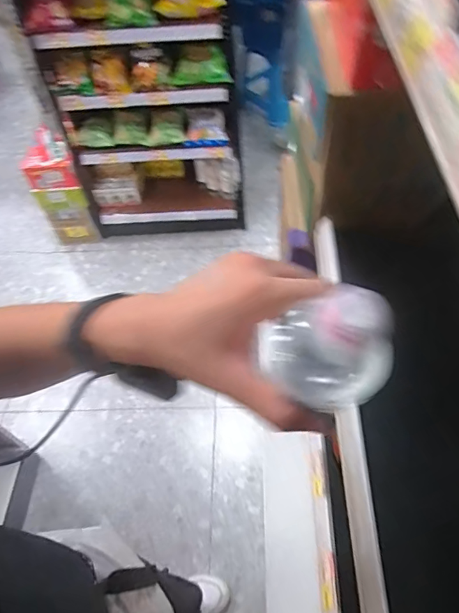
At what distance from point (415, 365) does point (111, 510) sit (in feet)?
3.926

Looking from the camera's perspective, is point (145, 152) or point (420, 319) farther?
point (145, 152)

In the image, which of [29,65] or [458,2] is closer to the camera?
[458,2]

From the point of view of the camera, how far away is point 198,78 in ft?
5.238

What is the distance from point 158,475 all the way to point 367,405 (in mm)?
1049

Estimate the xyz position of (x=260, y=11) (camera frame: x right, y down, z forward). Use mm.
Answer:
(155, -1460, 2159)

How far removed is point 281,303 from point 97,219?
1.958m

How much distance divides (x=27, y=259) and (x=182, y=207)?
2.781 ft

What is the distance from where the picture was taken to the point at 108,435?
160.2 centimetres

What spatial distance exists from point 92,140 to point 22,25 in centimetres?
44.7

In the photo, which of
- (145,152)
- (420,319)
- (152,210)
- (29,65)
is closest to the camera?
(420,319)

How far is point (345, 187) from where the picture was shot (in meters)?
0.562

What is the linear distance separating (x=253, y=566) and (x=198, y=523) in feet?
0.668

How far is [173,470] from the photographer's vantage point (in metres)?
1.540

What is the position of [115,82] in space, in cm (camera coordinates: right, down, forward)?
(-41.3, -81.4, 160.8)

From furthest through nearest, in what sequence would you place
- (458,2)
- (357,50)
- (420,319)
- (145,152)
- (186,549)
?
(145,152) > (186,549) > (420,319) > (357,50) > (458,2)

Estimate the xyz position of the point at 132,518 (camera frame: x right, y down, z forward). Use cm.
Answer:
(-30.7, 66.9, 146.7)

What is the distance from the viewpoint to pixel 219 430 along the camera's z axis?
5.234ft

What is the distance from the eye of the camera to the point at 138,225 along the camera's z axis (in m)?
2.108

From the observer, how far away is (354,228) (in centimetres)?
59.5

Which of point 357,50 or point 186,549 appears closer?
point 357,50

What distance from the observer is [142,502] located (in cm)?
149.4

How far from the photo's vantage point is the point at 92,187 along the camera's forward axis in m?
2.078
